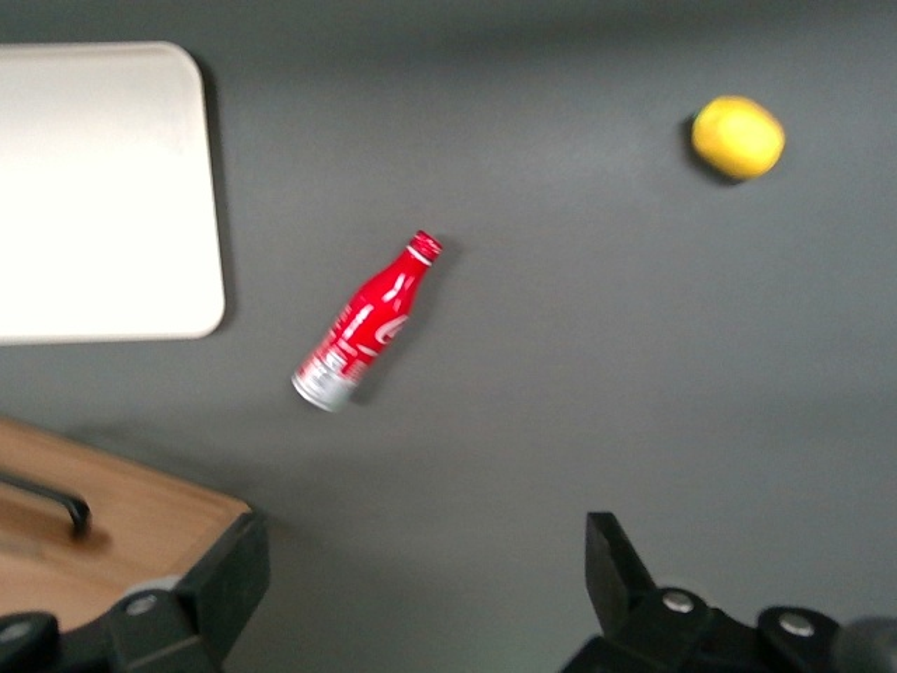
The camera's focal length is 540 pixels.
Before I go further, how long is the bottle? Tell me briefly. It's 7.3 inches long.
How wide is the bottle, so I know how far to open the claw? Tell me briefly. 1.9 inches or so.
